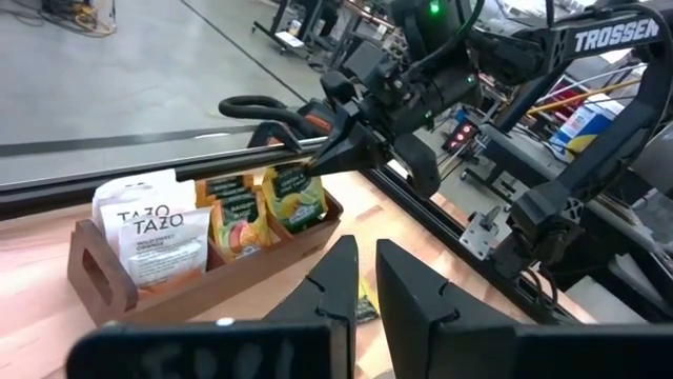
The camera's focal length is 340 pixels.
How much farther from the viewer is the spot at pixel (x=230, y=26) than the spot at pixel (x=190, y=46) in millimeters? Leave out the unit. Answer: 979
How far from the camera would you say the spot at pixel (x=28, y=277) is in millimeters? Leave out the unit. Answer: 242
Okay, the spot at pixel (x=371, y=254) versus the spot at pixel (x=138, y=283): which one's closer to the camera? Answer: spot at pixel (x=138, y=283)
